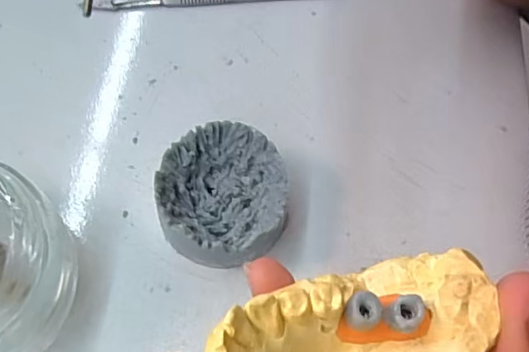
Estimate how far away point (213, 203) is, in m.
0.187
